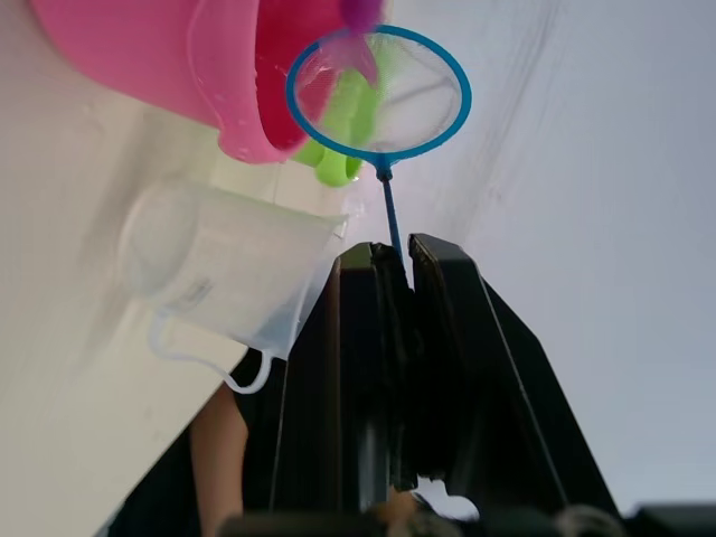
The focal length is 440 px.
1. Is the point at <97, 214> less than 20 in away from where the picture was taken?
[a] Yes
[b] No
[a]
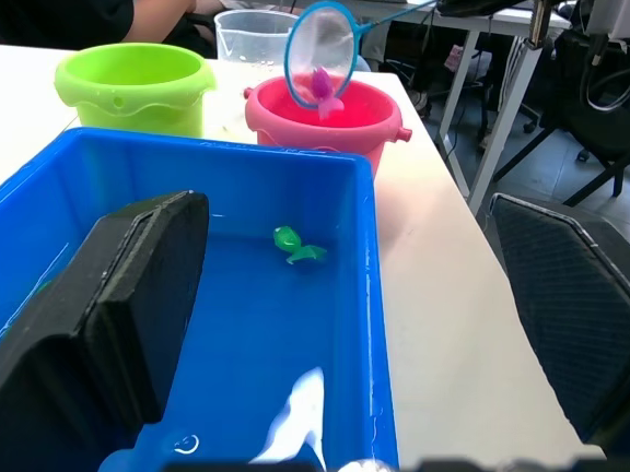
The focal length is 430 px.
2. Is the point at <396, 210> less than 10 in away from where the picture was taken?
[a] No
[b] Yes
[a]
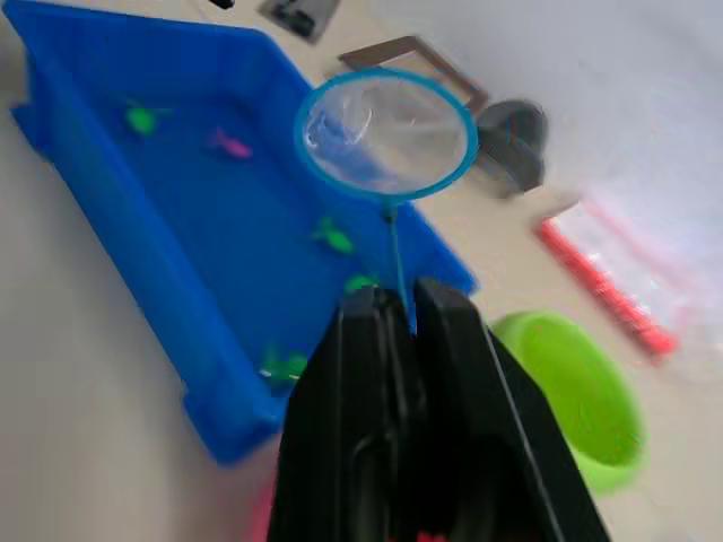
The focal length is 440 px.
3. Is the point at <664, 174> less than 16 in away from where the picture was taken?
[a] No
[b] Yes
[a]
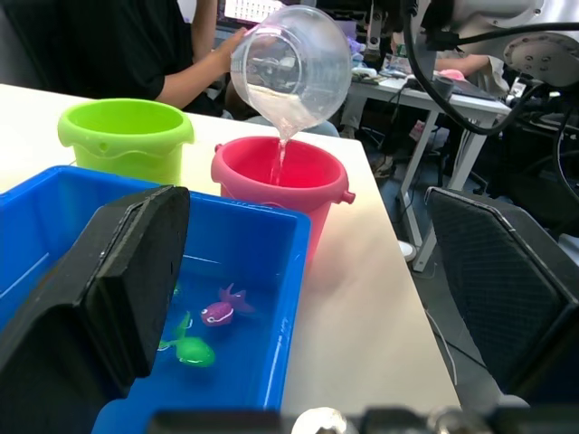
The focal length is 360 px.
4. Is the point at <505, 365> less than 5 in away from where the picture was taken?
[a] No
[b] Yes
[b]
